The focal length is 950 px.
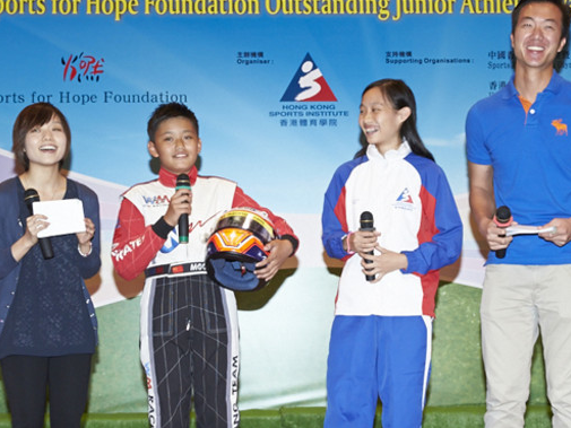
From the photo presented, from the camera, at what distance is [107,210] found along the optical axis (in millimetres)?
4525

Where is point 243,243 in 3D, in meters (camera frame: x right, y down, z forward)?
(-0.13, 0.09, 2.85)

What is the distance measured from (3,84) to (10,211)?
1.78 meters

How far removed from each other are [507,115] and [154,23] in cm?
218

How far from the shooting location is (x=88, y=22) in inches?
181

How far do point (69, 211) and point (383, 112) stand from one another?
3.41 ft

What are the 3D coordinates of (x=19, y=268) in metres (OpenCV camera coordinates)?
(-0.81, 0.17, 2.92)

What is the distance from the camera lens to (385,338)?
2931 millimetres

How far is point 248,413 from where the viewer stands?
4279 mm

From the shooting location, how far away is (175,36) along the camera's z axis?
4588 mm

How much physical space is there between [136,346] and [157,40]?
1.47 meters

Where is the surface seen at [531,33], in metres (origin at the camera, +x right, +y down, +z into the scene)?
(0.76, -0.56, 2.93)

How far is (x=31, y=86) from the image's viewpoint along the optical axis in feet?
15.0

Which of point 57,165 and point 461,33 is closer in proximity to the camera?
point 57,165

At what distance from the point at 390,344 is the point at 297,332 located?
1.64 m

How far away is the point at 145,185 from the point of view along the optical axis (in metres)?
3.16

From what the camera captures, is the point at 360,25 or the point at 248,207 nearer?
the point at 248,207

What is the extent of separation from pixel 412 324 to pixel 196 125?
3.23 ft

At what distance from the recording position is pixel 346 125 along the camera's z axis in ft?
15.0

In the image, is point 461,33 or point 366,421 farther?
point 461,33

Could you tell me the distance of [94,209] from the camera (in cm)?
305
